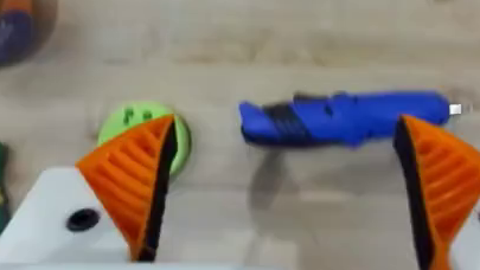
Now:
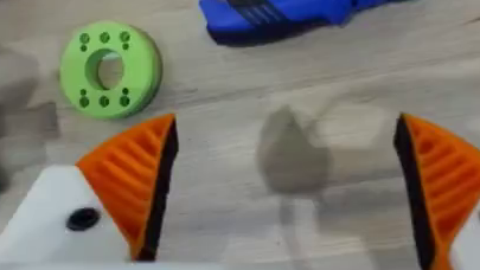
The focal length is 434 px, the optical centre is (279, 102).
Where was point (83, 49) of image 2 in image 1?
[125, 120]
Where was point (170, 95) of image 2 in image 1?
[192, 178]
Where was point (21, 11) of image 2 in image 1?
[75, 75]
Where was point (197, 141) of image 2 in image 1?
[208, 225]
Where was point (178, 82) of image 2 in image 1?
[202, 168]
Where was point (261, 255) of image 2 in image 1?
out of view
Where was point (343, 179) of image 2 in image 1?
out of view
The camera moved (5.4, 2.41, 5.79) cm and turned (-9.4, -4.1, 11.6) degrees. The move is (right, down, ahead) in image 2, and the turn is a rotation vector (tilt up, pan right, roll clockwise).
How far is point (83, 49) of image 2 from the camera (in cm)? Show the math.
In image 1: (125, 120)
Lens distortion: small
Corrected for the turn = (125, 120) rotated by (9.4, 4.1, -11.6) degrees = (158, 76)
Parallax in x = 158 - 83 = 75 px
Pixels from centre = 158 - 279 = -121 px
Depth = (focal length * move right - pixels from centre * move ahead) / parallax = (434 * 5.4 - (-121) * 5.79) / 75 = (2343.6 - (-700.59)) / 75 = 3044.19 / 75 = 40.6 cm
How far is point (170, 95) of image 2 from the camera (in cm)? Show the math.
In image 1: (192, 178)
Lens distortion: small
Corrected for the turn = (192, 178) rotated by (9.4, 4.1, -11.6) degrees = (234, 118)
Parallax in x = 234 - 170 = 64 px
Pixels from centre = 234 - 279 = -45 px
Depth = (focal length * move right - pixels from centre * move ahead) / parallax = (434 * 5.4 - (-45) * 5.79) / 64 = (2343.6 - (-260.55)) / 64 = 2604.15 / 64 = 40.7 cm
